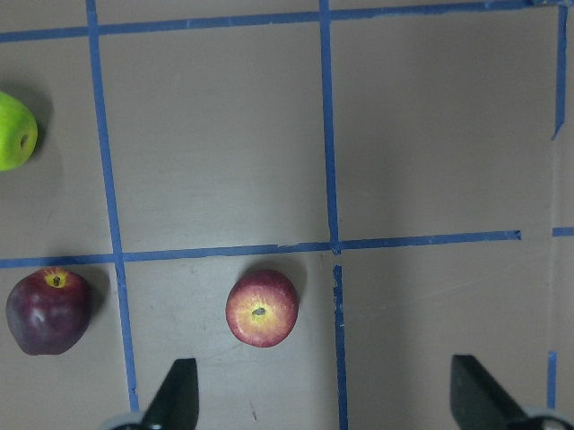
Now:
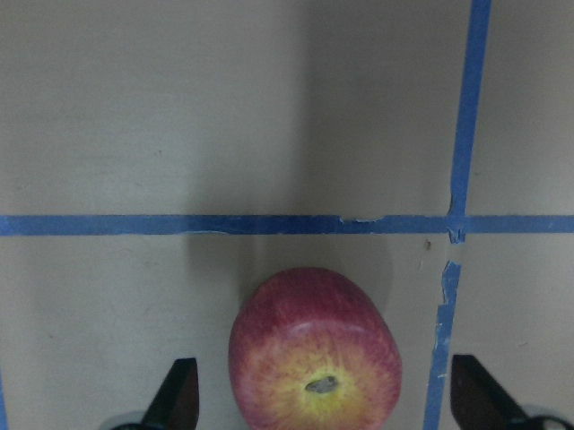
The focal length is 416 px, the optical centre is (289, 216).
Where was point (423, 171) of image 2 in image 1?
[314, 221]
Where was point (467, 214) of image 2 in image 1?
[340, 240]
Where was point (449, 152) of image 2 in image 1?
[325, 211]
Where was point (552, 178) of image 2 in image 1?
[381, 220]
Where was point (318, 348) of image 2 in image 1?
[255, 295]
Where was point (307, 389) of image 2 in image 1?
[252, 313]
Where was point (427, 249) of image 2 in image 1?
[322, 259]
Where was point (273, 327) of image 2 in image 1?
[238, 289]
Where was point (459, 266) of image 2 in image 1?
[340, 267]
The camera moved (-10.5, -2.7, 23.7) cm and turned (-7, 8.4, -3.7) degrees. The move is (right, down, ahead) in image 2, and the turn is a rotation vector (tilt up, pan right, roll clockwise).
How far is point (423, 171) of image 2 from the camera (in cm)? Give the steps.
Match in image 1: (314, 221)
Lens distortion: small
Corrected for the turn = (314, 221) rotated by (7, -8.4, 3.7) degrees = (254, 170)
Shift in x = 254 - 423 = -169 px
Pixels from centre = 254 - 289 = -35 px
Depth = (focal length * move right - pixels from centre * move ahead) / shift = (416 * (-10.5) - (-35) * 23.7) / (-169) = (-4368 - (-829.5)) / (-169) = -3538.5 / (-169) = 20.9 cm
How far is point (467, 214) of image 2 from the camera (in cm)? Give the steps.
Match in image 1: (340, 240)
Lens distortion: small
Corrected for the turn = (340, 240) rotated by (7, -8.4, 3.7) degrees = (279, 190)
Shift in x = 279 - 467 = -188 px
Pixels from centre = 279 - 289 = -10 px
Depth = (focal length * move right - pixels from centre * move ahead) / shift = (416 * (-10.5) - (-10) * 23.7) / (-188) = (-4368 - (-237)) / (-188) = -4131 / (-188) = 22.0 cm
